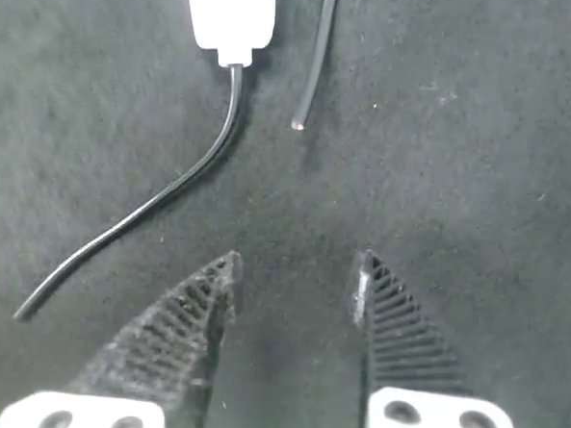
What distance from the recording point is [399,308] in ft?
0.37

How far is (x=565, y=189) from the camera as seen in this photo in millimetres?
177

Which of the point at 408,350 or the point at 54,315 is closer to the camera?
the point at 408,350

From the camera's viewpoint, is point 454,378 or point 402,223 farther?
point 402,223

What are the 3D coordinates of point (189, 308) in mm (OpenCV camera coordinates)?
(-23, 22, 102)

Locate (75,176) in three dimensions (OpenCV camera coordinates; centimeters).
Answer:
(-8.2, -1.5, 17.0)

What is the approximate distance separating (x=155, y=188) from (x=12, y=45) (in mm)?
78

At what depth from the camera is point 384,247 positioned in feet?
0.58

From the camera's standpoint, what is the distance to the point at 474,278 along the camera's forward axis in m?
0.18

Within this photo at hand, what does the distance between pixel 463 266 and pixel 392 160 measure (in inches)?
2.03

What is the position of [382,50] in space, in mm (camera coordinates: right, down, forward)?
(38, -64, 172)

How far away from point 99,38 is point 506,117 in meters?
0.16

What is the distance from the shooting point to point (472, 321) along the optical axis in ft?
0.59

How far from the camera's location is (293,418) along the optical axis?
0.18 meters

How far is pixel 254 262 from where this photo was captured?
0.572 feet

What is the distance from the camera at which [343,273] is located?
0.18 m

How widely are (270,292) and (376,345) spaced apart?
8.0 centimetres

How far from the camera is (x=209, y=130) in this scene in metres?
0.17

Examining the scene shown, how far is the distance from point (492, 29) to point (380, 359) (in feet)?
0.47

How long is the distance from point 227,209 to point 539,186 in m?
0.12

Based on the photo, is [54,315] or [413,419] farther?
[54,315]
